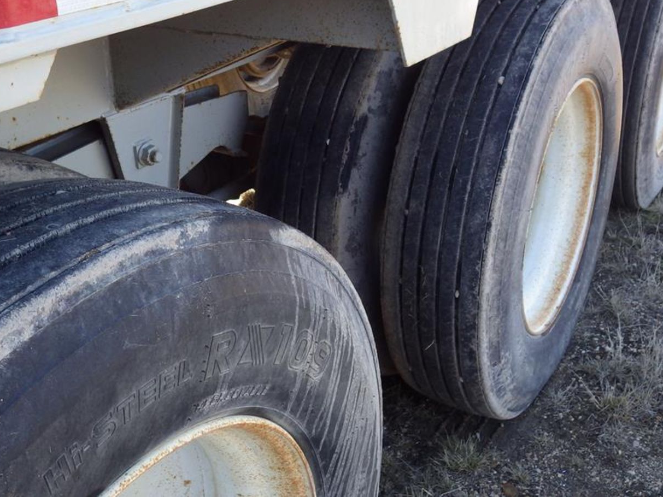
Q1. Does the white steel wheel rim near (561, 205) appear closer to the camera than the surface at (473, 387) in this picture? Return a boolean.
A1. false

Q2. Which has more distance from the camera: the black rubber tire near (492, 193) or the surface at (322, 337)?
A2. The black rubber tire near (492, 193) is deeper.

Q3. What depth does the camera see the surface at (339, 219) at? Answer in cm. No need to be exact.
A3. Around 249 cm.

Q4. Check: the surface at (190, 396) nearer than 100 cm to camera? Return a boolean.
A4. false

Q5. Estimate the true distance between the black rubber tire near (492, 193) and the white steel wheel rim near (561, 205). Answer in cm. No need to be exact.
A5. The distance is about 71 cm.

